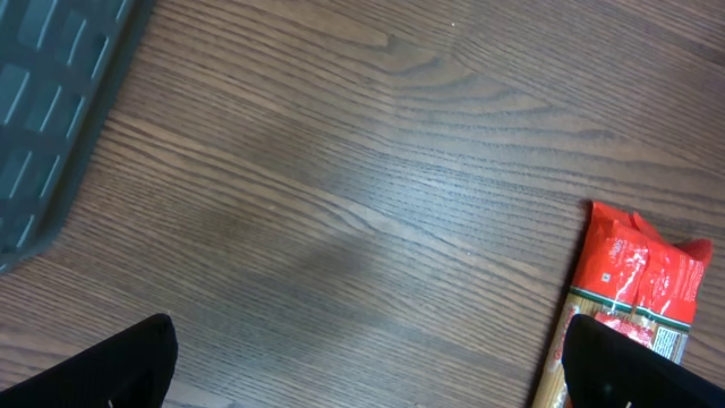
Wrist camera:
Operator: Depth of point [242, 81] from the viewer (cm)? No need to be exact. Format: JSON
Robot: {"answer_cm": 26}
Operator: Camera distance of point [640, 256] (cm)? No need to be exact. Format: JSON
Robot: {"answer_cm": 25}
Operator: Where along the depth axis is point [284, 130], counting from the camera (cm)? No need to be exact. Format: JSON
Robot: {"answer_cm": 26}
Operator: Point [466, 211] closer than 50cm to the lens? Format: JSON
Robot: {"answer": true}
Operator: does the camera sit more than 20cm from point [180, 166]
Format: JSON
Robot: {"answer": true}
